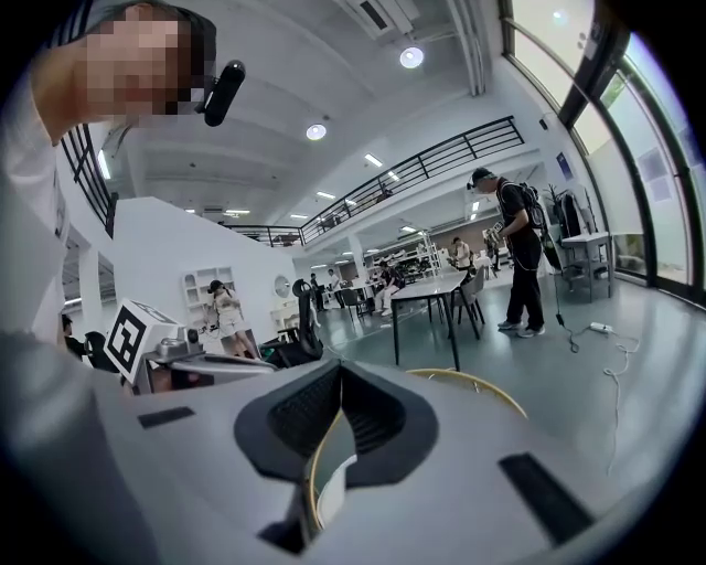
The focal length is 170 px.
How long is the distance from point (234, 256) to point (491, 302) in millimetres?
4742

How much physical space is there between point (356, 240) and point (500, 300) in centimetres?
373.8

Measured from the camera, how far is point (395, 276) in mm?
3728

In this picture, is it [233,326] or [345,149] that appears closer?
[233,326]

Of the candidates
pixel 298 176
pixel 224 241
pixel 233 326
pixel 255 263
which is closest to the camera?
pixel 233 326

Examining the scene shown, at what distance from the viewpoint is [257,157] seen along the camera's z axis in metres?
3.946

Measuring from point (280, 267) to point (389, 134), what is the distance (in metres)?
4.802

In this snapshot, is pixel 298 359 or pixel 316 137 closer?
pixel 298 359

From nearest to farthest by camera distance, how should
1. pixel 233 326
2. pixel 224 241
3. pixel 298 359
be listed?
pixel 298 359 < pixel 233 326 < pixel 224 241

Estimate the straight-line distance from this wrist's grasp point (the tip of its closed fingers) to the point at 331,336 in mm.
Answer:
3143

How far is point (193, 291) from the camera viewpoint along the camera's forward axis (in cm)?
222.4

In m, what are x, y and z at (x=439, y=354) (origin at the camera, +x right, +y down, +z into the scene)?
(0.971, 0.718, 1.502)

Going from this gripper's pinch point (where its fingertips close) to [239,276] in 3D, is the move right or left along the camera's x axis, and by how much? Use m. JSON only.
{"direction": "left", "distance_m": 2.064}

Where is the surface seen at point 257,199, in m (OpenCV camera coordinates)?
(-3.547, -3.490, 5.916)

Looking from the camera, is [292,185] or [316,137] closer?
[316,137]

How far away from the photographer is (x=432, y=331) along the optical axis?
204.6cm

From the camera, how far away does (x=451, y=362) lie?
4.300ft

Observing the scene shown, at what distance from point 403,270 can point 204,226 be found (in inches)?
177.79

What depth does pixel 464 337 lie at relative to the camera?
1.630 metres

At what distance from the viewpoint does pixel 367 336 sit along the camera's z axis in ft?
8.587

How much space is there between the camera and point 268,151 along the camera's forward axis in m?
3.896

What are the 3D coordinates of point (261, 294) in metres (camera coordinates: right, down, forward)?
(-1.760, 0.198, 3.338)

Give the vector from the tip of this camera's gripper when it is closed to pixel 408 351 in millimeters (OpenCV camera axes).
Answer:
(743, 717, 1672)

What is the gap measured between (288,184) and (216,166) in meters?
2.646

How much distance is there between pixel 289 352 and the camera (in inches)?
56.89

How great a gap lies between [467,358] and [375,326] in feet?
5.950

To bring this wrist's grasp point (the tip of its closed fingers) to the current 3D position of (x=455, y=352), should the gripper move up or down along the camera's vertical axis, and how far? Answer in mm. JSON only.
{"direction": "down", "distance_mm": 494}
